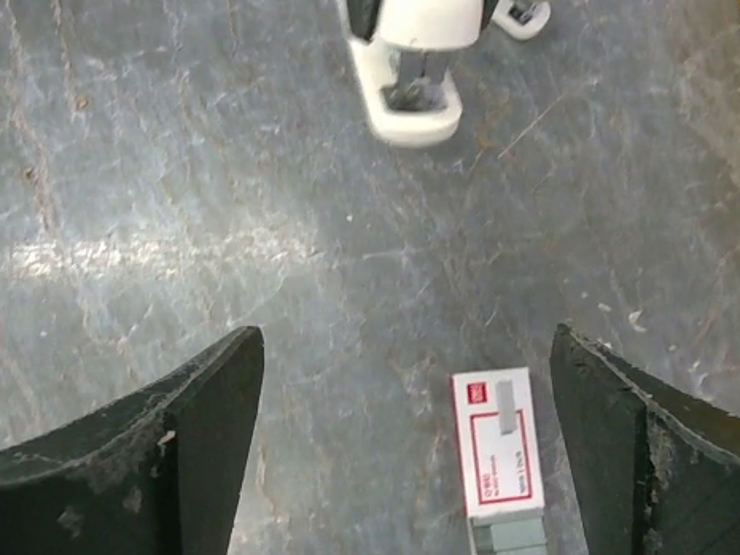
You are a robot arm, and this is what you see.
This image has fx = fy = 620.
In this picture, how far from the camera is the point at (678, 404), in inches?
about 3.7 inches
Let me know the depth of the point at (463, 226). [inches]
about 13.4 inches
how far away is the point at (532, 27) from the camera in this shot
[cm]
about 36.1 centimetres
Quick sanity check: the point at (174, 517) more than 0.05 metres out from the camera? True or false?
true
